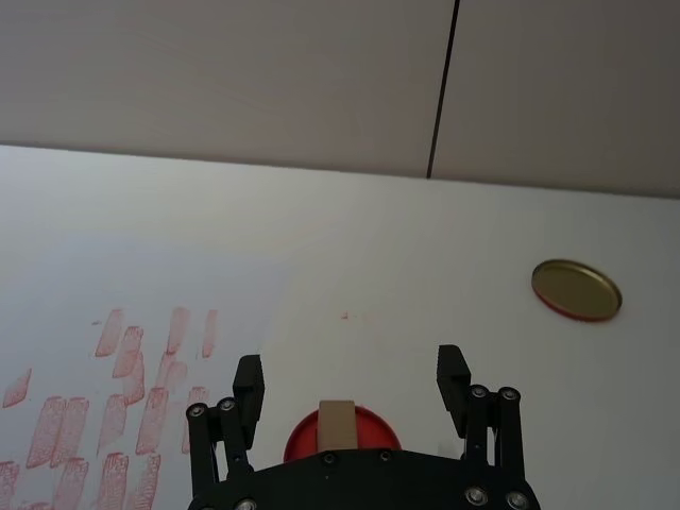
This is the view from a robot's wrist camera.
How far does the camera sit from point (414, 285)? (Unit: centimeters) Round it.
34 cm

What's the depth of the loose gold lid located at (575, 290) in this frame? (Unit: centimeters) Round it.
34 cm

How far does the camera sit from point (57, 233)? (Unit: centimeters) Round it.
37 cm

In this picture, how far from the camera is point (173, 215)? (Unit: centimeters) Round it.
40 cm

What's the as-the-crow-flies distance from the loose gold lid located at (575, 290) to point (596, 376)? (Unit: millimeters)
80 mm

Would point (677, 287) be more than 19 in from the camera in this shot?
no

